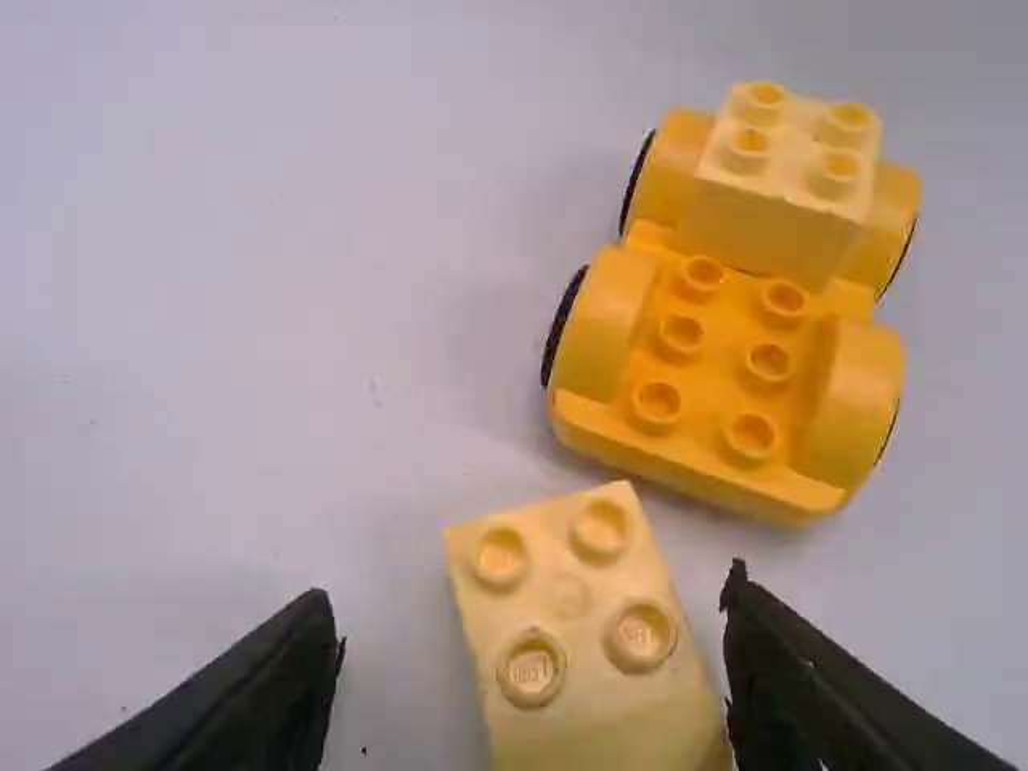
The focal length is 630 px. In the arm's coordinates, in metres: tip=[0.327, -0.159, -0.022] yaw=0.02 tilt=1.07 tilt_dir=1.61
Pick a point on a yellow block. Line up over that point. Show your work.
Yellow block: at (591, 643)
Going straight down, the gripper lands at: (530, 619)
Gap right in the image ≈ 0.009 m
Gap up in the image ≈ -0.005 m
Image right, in the arm's axes = (cos(yaw), sin(yaw)) = (cos(0.02), sin(0.02)) = (1.000, 0.020)
Image up, in the arm's axes = (-sin(yaw), cos(yaw)) = (-0.020, 1.000)
Move = gap right × image right + gap up × image up = 0.009 × (1.000, 0.020) + (-0.005) × (-0.020, 1.000) = (0.009, -0.005) m
Goal = tip + move = (0.327, -0.159) + (0.009, -0.005) = (0.336, -0.164) m
Distance to move = √(0.009² + (-0.005)²) = 0.010 m
Lined up to begin with (within 0.02 m)? 0.010 < 0.02, so yes
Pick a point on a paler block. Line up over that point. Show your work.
Paler block: at (783, 179)
Going straight down, the gripper lands at: (530, 619)
Gap right in the image ≈ 0.048 m
Gap up in the image ≈ 0.071 m
Image right, in the arm's axes = (cos(yaw), sin(yaw)) = (cos(0.02), sin(0.02)) = (1.000, 0.020)
Image up, in the arm's axes = (-sin(yaw), cos(yaw)) = (-0.020, 1.000)
Move = gap right × image right + gap up × image up = 0.048 × (1.000, 0.020) + 0.071 × (-0.020, 1.000) = (0.047, 0.072) m
Goal = tip + move = (0.327, -0.159) + (0.047, 0.072) = (0.374, -0.087) m
Distance to move = √(0.047² + 0.072²) = 0.086 m
Lined up to begin with (within 0.02 m)? 0.086 ≥ 0.02, so no
